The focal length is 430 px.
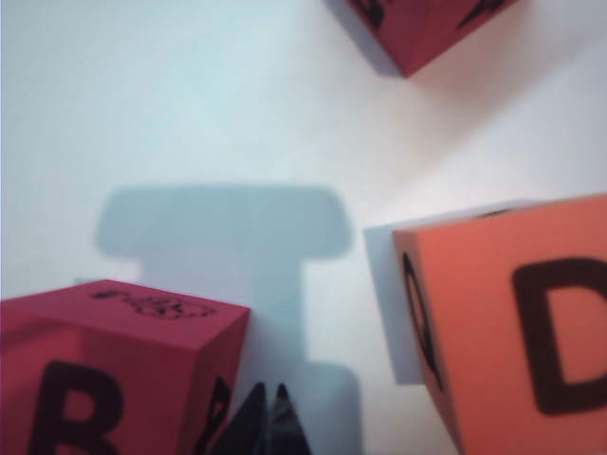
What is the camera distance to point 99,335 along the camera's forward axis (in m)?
0.096

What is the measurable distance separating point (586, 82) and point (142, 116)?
14.6 cm

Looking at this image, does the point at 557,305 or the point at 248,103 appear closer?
the point at 557,305

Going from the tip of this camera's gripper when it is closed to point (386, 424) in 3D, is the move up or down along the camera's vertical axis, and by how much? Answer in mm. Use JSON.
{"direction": "down", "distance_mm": 25}

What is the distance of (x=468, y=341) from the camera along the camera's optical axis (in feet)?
0.291

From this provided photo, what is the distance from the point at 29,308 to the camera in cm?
10.0

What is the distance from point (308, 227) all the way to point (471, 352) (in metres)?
0.069

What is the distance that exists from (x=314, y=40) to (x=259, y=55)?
0.063 feet

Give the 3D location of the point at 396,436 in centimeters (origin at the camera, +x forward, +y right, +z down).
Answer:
(13.9, 2.7, 6.7)

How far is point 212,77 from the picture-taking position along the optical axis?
0.483 ft

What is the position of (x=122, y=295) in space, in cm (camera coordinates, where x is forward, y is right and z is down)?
(12.9, -5.6, 2.0)

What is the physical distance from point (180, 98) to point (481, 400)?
0.418 feet

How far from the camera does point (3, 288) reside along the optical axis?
15.2cm

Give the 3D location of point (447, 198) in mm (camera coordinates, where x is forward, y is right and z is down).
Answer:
(139, 44, -10)

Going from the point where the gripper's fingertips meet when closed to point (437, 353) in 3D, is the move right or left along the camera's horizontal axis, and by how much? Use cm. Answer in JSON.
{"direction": "right", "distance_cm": 3.7}

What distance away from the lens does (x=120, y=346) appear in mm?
95

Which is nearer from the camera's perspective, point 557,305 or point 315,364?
point 557,305

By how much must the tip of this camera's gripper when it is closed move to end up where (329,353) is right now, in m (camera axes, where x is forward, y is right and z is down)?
(0.047, 0.015, 0.003)

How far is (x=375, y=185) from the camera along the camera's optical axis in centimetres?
14.2

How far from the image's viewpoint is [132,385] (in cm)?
9.4

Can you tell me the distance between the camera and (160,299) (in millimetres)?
134

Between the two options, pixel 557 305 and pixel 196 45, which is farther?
pixel 196 45

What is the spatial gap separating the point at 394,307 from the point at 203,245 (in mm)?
67

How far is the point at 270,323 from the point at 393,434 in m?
0.053

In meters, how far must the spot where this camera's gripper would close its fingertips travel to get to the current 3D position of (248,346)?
0.051
